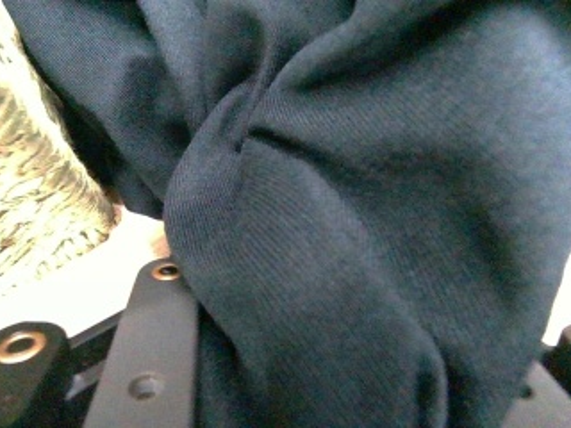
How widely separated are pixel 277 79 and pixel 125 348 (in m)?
0.052

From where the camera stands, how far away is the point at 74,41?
3.13 inches

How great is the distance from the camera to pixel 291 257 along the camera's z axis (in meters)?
0.062

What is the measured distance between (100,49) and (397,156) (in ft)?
0.219

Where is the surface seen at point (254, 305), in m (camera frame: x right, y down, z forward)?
(-0.005, 0.015, 0.063)

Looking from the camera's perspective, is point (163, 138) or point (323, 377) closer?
point (323, 377)

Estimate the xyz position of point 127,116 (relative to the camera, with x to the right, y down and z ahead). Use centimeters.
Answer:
(-3.6, -2.2, 8.5)

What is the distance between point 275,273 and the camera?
6.2cm

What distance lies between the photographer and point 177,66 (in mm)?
81

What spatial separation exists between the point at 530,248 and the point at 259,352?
4.3 centimetres

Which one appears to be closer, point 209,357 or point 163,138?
point 209,357

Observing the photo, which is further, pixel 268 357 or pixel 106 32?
pixel 106 32

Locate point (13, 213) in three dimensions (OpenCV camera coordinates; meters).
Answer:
(-0.051, 0.000, 0.068)

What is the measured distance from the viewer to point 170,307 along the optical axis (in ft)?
0.232

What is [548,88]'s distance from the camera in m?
0.056

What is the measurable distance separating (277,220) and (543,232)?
3.8 cm

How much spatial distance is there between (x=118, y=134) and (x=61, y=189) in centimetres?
2.1

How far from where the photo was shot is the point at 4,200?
0.204 feet

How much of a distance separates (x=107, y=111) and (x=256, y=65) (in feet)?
0.117

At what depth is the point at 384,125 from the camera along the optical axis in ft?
0.200

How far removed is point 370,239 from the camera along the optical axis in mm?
63
